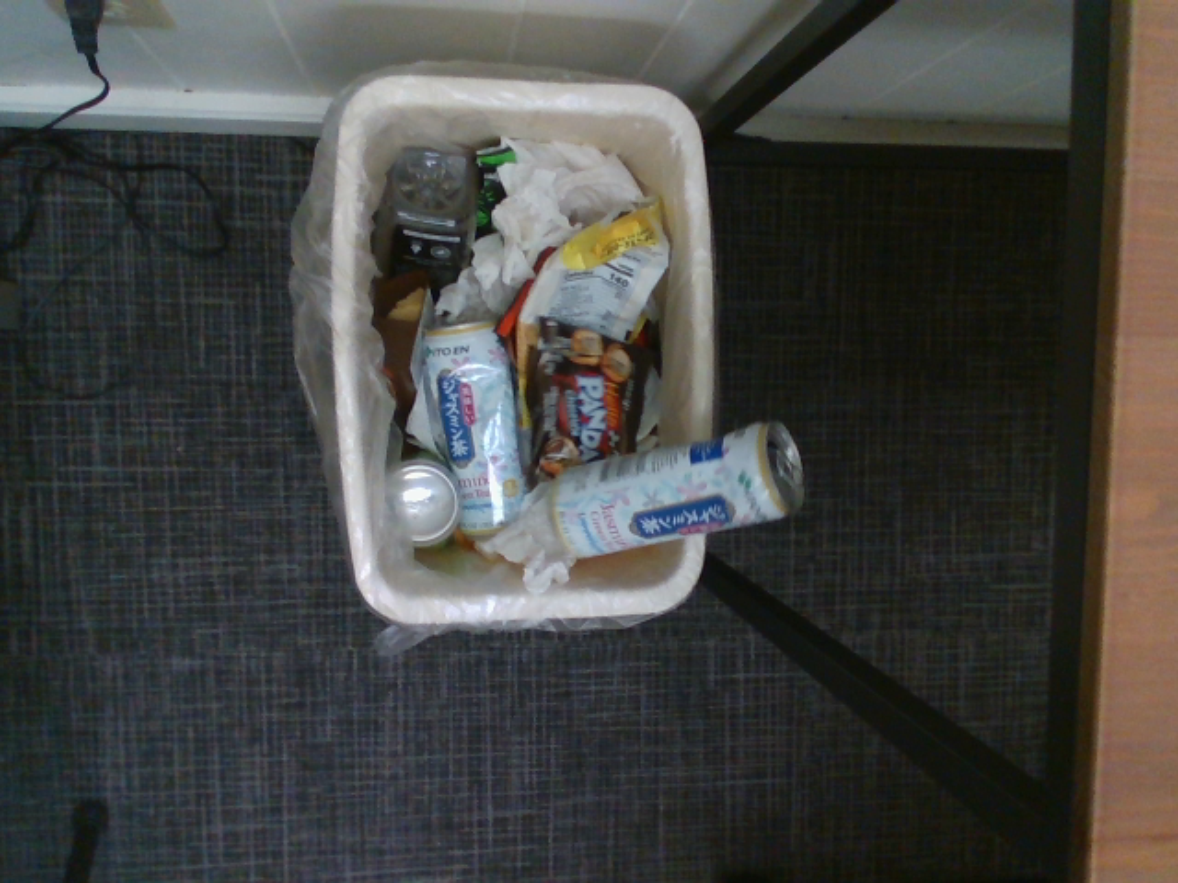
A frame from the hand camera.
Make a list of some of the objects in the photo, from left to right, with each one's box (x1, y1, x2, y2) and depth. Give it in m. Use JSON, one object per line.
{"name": "black power cable", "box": [0, 0, 230, 399], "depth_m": 1.032}
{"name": "white trash bin", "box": [291, 64, 714, 649], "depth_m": 0.658}
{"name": "silver can", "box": [387, 456, 460, 548], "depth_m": 0.719}
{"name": "silver can", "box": [423, 324, 525, 535], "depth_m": 0.741}
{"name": "crumpled white tissue", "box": [436, 234, 526, 324], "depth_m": 0.751}
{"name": "crumpled white tissue", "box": [477, 482, 576, 594], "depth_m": 0.719}
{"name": "crumpled white tissue", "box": [491, 169, 580, 287], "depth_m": 0.708}
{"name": "crumpled white tissue", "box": [499, 138, 644, 226], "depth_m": 0.729}
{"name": "yellow white snack wrapper", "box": [519, 202, 670, 340], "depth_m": 0.713}
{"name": "brown snack wrapper", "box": [528, 318, 653, 480], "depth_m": 0.733}

